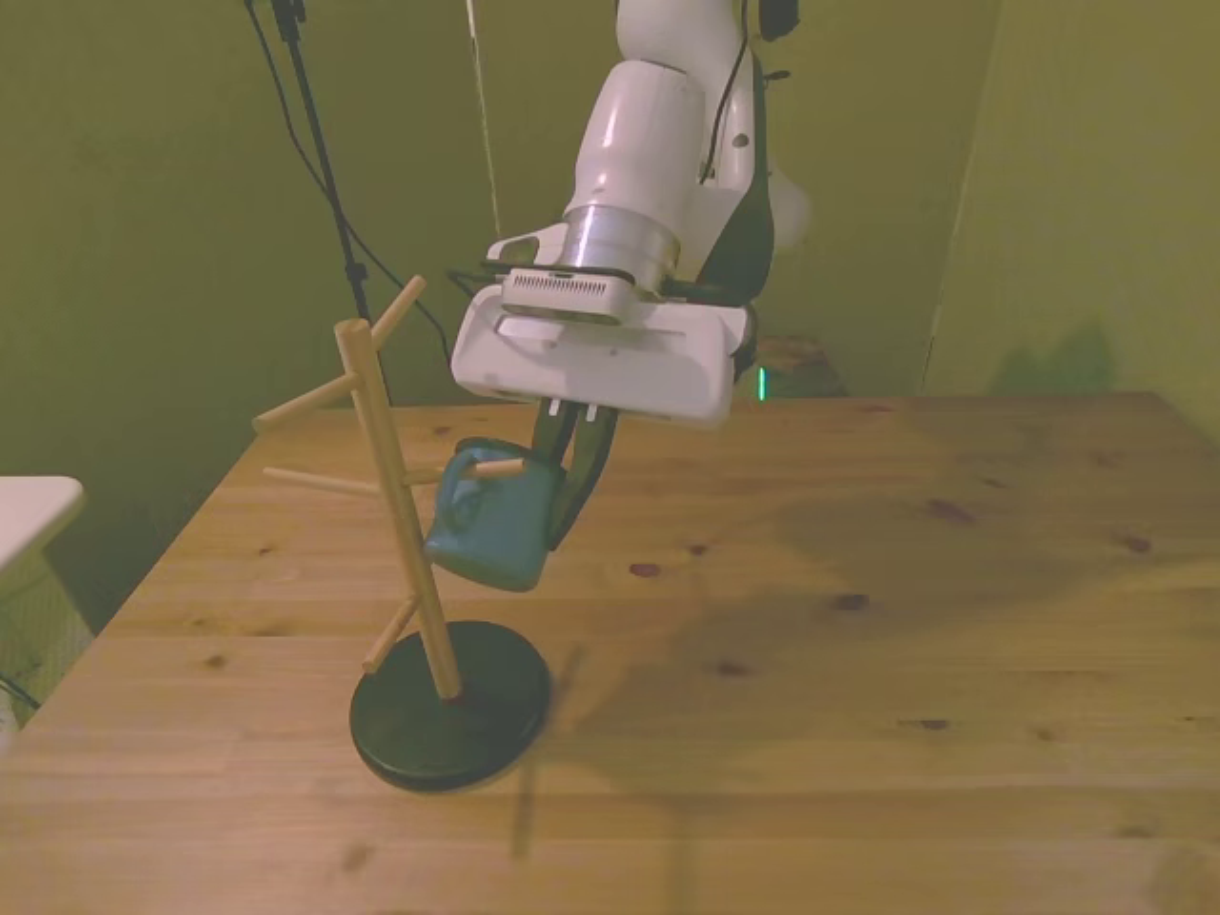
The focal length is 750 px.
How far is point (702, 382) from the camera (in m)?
0.471
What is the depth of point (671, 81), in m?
0.514
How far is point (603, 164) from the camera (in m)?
0.506
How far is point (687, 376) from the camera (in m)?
0.475
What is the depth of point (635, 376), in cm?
48.6
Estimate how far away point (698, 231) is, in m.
0.583
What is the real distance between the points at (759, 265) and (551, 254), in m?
0.181
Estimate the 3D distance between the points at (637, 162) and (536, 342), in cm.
13.7
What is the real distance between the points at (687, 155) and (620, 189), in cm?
6.0
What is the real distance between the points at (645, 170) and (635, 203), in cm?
2.7
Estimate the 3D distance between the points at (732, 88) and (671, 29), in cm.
7.5
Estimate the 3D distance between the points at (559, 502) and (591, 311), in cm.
13.2
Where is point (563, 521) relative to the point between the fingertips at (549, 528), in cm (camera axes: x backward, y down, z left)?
1.2, -0.6, -1.0
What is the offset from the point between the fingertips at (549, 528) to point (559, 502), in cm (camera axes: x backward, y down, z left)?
0.9, -1.8, -0.7
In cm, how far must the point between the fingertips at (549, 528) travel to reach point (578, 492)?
3.2
